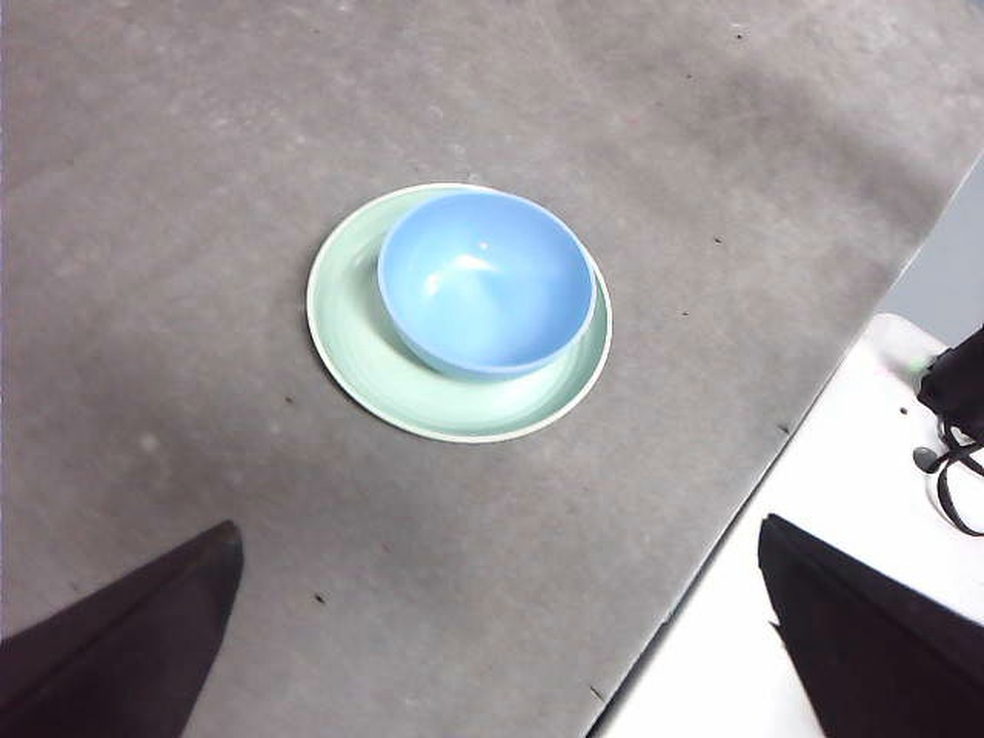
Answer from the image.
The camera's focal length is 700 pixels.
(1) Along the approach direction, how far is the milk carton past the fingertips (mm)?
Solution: I can't find the milk carton in this picture.
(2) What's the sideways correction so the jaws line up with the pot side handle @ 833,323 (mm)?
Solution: I can't find the pot side handle in this picture.
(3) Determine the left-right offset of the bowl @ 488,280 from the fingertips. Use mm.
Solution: 12mm left
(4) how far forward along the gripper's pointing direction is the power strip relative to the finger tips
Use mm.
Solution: I can't spot any power strip.
